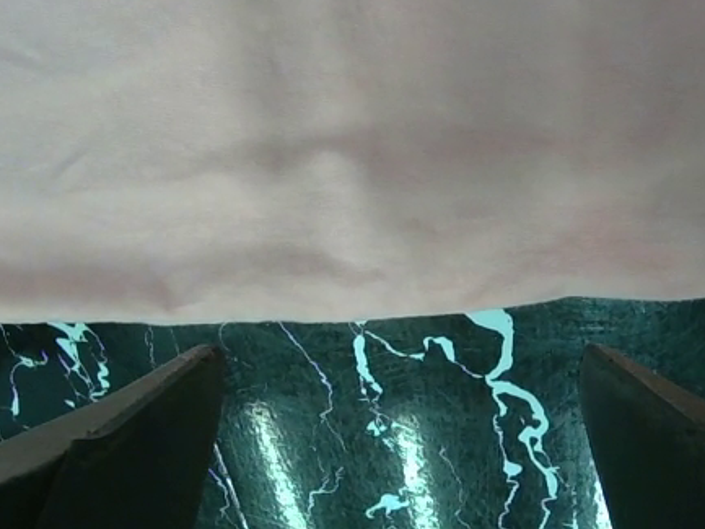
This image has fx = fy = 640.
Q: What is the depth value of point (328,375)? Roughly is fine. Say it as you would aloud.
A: Two hundred forty millimetres
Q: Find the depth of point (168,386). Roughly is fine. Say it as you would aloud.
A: One hundred nineteen millimetres
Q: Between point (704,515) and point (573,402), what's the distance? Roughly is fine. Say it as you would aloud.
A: One hundred thirty-two millimetres
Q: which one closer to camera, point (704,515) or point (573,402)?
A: Point (704,515)
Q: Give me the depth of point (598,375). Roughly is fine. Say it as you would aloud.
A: One hundred thirty-two millimetres
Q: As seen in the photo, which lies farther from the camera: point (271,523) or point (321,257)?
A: Point (271,523)
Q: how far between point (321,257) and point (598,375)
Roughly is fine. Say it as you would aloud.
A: One hundred seven millimetres
